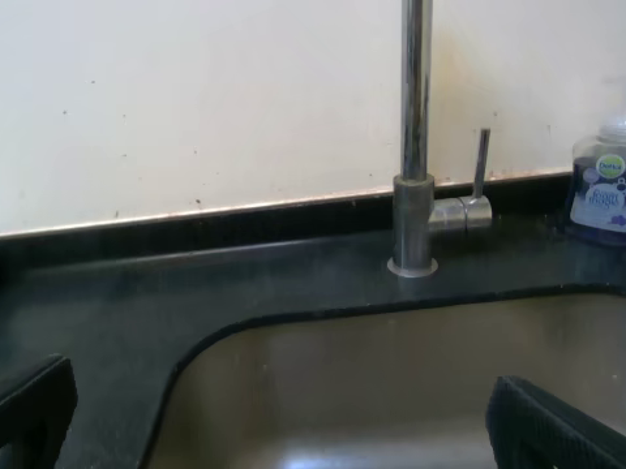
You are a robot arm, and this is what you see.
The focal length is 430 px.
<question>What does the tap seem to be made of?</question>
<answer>It seems to be made of shiny metal.</answer>
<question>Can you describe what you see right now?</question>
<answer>I see a sink set into a dark countertop, with a tall faucet behind it, a bottle with a label at the right, a pale wall in the background, and my dark gripper fingers at the lower corners.</answer>
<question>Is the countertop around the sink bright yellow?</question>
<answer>No, the countertop around the sink is dark, close to black.</answer>
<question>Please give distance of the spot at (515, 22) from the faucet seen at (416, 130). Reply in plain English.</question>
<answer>Somewhere around 17.9 centimeters.</answer>
